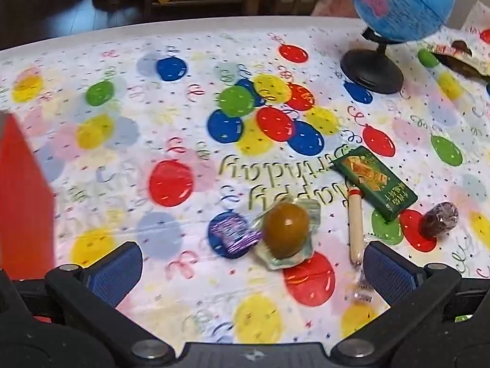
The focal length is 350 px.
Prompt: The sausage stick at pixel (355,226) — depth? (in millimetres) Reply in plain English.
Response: The z-distance from the camera to the sausage stick at pixel (355,226) is 307 mm.

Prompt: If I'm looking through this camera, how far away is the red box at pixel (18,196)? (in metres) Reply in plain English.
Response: Relative to the camera, the red box at pixel (18,196) sits at a depth of 0.201 m.

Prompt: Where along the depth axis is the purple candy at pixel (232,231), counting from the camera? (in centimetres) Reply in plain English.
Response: From the lens, the purple candy at pixel (232,231) is about 29.4 cm away.

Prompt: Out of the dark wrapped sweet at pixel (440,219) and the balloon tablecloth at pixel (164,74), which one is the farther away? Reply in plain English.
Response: Between the dark wrapped sweet at pixel (440,219) and the balloon tablecloth at pixel (164,74), the greater distance from the camera belongs to the balloon tablecloth.

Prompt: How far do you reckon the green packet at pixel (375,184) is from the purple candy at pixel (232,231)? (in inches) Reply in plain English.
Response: A straight line from the green packet at pixel (375,184) to the purple candy at pixel (232,231) would be 5.8 in long.

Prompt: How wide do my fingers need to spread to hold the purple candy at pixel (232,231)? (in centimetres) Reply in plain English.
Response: To grasp the purple candy at pixel (232,231), the gripper must open about 2.8 cm.

